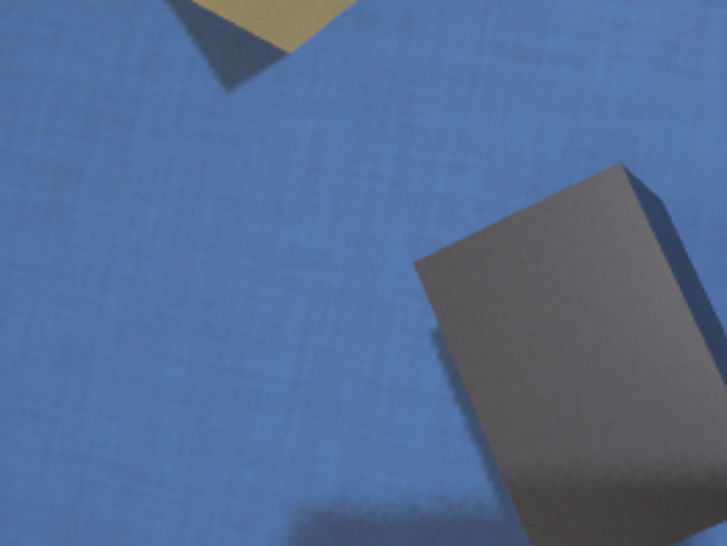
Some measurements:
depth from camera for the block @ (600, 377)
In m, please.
~0.148 m
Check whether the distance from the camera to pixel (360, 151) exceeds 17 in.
no
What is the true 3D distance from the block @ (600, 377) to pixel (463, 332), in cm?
~1.9 cm
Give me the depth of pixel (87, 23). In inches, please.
~9.2 in
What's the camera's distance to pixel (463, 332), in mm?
~155 mm
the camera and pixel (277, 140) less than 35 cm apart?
yes
